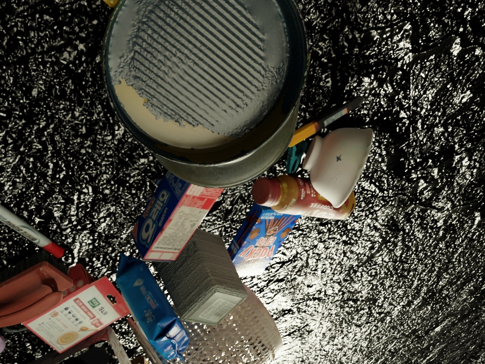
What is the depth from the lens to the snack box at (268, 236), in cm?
79.5
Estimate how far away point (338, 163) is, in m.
0.646
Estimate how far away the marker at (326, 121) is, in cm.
66.7
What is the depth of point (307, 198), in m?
0.703
